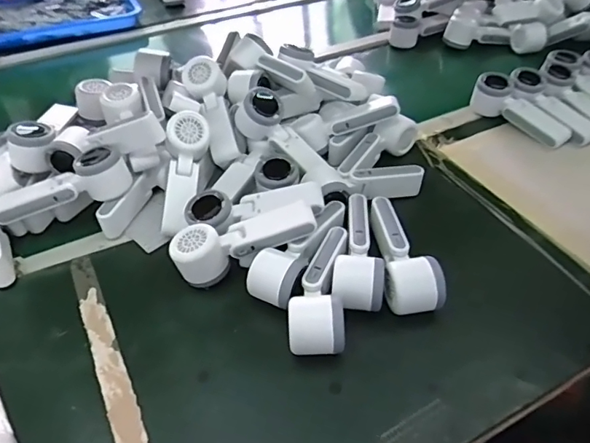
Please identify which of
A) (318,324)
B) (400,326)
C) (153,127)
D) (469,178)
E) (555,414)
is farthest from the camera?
(555,414)

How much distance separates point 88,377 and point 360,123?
478 millimetres

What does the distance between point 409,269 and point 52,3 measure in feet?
3.874

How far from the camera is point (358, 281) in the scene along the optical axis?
0.516 m

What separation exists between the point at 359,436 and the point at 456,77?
81.4 centimetres

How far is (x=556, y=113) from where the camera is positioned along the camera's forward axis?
0.781 metres

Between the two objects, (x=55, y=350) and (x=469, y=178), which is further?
(x=469, y=178)

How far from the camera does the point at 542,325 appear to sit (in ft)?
1.872

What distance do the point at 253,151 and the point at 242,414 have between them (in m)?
0.376

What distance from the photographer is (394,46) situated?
1.056 metres

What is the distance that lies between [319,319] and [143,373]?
18.5cm

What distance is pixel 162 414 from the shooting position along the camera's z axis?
0.457 m

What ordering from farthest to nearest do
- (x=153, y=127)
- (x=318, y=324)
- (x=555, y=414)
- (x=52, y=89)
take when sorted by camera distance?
(x=52, y=89) → (x=555, y=414) → (x=153, y=127) → (x=318, y=324)

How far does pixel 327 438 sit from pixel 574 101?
2.237 ft

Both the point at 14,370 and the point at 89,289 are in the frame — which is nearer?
the point at 14,370

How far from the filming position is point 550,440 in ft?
3.315

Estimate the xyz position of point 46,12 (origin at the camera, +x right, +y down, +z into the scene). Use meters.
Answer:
(-0.600, -0.507, 1.177)

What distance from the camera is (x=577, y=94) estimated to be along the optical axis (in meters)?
0.806

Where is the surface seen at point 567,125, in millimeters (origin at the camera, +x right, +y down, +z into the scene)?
(430, -151, 767)

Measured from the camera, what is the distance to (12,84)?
1.100 metres

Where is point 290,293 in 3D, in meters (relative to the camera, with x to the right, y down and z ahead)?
(-0.004, 0.076, 0.507)

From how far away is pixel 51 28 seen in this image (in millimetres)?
1118

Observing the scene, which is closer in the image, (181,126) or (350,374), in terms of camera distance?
(350,374)
